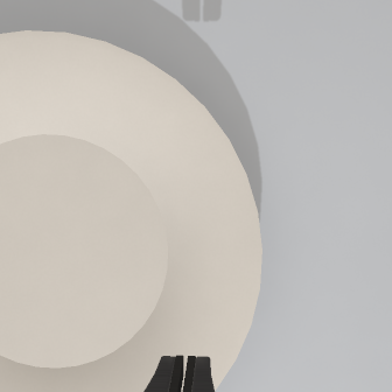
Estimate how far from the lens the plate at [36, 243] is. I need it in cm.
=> 19.7
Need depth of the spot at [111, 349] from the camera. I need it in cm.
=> 19.7
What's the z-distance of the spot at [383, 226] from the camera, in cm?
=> 19.4
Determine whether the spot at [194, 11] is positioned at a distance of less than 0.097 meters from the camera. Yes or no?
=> No.
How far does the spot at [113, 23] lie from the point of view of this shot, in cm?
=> 19.7
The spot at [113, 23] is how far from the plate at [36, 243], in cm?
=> 8.7
